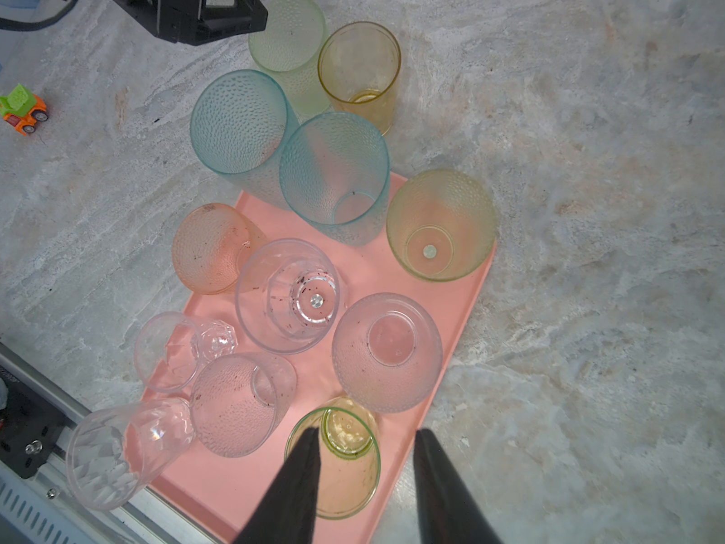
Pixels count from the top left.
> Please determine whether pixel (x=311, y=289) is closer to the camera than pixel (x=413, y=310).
Nope.
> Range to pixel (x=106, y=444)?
Roughly 10.5in.
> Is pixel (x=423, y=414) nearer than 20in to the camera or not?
Yep.
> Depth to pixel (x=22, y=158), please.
Roughly 16.0in.
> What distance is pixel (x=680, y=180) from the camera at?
Roughly 11.4in.
